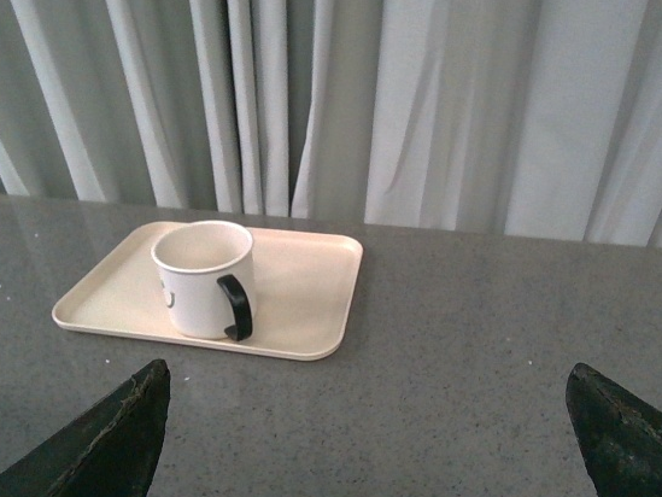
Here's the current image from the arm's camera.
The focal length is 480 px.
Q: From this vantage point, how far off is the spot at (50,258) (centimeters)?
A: 60 centimetres.
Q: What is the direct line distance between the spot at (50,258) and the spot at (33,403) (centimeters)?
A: 26 centimetres.
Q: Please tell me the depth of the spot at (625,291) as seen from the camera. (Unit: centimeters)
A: 54 centimetres.
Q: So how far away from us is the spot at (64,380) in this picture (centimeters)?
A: 42 centimetres.
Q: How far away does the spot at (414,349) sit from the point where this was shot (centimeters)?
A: 46 centimetres.
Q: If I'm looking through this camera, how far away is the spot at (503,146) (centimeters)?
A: 61 centimetres.
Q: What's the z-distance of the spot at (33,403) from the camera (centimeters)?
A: 40 centimetres.
